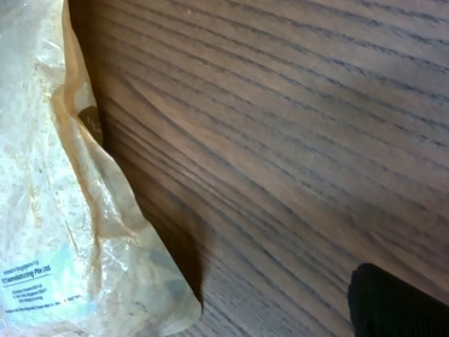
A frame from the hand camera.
fingertips → the bag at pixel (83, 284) (inches) ... 3.7
